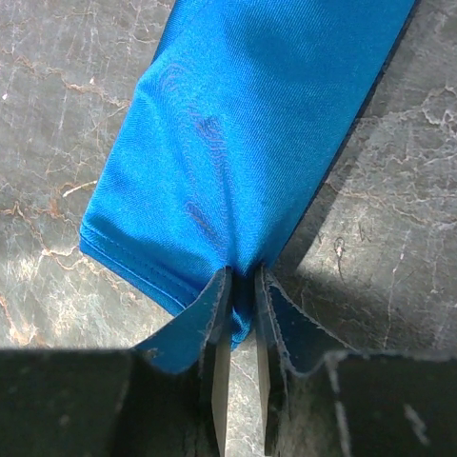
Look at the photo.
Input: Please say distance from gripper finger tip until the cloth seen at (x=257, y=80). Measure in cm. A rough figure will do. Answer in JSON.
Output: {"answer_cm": 7}
